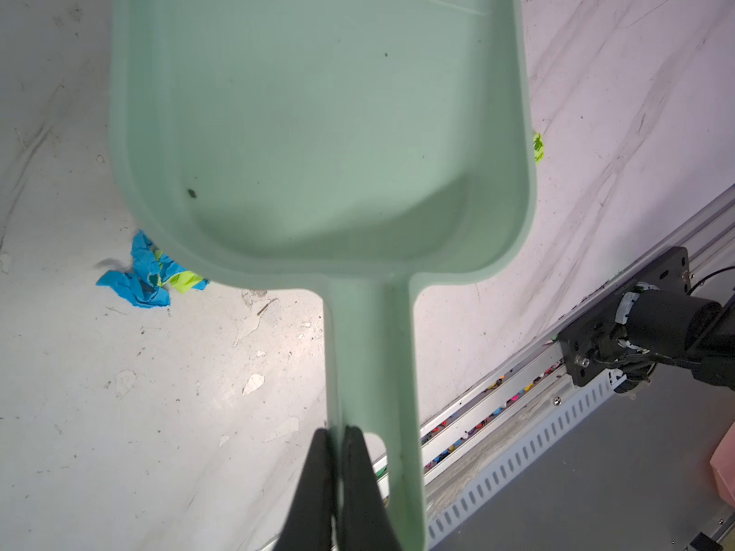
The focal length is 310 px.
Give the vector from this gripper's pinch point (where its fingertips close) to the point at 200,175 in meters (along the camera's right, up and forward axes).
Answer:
(-0.048, 0.082, 0.008)

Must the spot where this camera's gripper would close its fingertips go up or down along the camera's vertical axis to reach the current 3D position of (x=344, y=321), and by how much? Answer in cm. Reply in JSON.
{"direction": "up", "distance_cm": 3.7}

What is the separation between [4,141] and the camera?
0.15 meters

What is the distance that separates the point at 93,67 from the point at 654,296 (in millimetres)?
517

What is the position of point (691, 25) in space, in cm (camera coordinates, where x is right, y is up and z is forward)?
(33.4, 24.4, 35.3)

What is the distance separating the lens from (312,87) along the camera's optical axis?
115 millimetres

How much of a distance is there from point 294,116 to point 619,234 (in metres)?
0.39

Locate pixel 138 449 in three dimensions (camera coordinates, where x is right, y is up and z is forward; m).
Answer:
(-0.161, -0.115, 0.206)

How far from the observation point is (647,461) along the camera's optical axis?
470mm

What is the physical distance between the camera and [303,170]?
0.12 m

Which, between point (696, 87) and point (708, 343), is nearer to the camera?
point (708, 343)

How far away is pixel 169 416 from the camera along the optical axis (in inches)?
8.27

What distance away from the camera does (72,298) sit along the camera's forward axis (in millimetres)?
175

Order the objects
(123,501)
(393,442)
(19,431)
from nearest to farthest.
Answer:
(393,442) → (19,431) → (123,501)

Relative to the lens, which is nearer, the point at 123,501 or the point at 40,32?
the point at 40,32

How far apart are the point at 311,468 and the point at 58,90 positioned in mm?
228

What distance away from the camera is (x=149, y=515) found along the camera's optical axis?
0.22 m

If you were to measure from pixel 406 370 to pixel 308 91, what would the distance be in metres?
0.10

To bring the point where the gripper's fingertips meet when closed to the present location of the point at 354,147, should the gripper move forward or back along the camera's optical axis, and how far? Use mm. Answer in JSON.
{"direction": "forward", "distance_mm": 29}

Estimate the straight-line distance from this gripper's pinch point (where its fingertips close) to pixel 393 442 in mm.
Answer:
17

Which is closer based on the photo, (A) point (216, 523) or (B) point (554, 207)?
(A) point (216, 523)

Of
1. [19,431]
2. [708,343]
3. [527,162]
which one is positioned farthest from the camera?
[708,343]

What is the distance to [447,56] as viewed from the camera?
13.3 cm

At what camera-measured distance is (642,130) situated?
351mm

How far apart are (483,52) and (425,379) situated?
23.8cm

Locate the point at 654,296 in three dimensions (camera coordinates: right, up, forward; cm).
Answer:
(30.2, -2.0, 36.0)

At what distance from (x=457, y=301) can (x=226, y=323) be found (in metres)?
0.20
